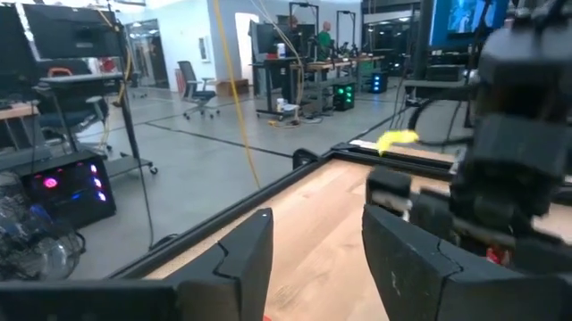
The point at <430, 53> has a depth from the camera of 1.1 m.
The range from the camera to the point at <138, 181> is 2.7 m.
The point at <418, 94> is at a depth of 1.1 m.
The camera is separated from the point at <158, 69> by 5.8 m.
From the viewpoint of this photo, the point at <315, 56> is 4.8 m away.
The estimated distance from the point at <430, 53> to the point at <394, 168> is 0.7 m.
